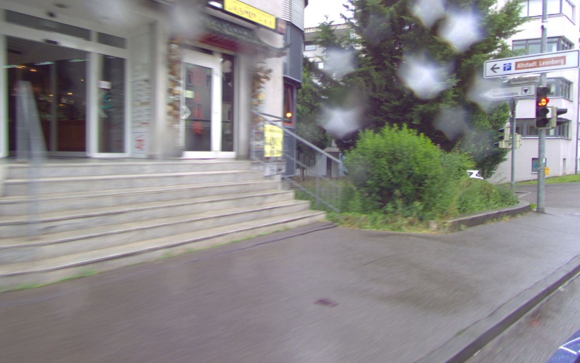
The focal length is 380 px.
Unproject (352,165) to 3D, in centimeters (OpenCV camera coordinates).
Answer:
(144, -36, 901)

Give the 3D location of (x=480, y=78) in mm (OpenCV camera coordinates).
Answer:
(6788, -3575, 13886)

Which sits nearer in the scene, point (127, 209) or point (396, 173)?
point (127, 209)

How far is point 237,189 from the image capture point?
6.61 meters

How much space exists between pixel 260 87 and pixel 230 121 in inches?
44.1

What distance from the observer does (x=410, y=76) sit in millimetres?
13213

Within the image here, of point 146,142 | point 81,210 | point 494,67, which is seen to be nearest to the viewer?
point 81,210

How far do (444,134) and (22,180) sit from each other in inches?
533

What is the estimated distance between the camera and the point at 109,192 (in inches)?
189

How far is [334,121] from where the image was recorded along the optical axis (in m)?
16.6

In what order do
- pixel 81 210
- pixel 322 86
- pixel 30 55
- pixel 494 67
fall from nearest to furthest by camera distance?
pixel 81 210
pixel 30 55
pixel 494 67
pixel 322 86

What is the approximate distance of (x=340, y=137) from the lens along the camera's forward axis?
1726 centimetres

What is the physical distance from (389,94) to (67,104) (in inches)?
425

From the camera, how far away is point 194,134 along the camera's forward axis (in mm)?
10233

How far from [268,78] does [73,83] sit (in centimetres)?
505

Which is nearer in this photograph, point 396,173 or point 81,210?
point 81,210

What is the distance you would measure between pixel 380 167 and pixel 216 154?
12.5 feet

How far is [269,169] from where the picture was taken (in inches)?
309

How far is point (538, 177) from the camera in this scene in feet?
97.9

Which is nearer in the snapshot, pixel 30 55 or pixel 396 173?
pixel 396 173

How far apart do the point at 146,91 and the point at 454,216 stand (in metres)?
6.75

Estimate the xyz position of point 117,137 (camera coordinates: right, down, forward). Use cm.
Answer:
(-412, -100, 878)

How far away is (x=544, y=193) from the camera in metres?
21.3
